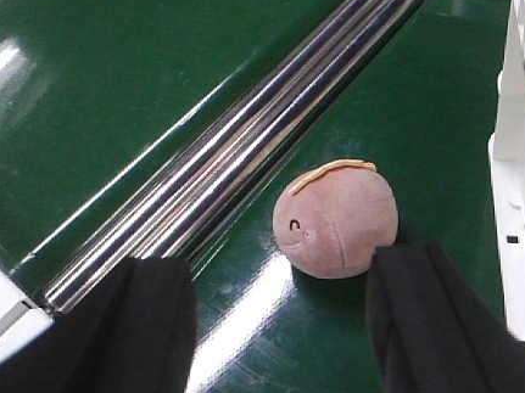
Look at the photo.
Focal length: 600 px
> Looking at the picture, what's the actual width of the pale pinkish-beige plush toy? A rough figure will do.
roughly 9cm
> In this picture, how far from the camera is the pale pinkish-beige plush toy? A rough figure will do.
roughly 41cm
